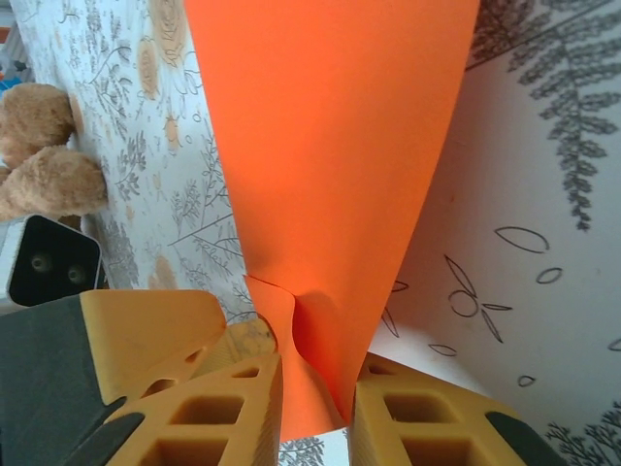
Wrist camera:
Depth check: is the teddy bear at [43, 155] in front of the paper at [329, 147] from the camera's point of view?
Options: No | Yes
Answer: No
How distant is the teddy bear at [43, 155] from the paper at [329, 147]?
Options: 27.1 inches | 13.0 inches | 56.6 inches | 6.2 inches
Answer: 13.0 inches
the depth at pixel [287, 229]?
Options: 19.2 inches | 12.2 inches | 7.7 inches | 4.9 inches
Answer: 4.9 inches
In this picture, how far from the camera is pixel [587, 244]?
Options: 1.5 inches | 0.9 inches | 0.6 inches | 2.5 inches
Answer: 2.5 inches
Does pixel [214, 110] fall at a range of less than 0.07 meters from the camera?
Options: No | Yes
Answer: No
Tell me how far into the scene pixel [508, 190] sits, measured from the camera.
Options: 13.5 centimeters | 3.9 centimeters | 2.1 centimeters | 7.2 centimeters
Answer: 7.2 centimeters
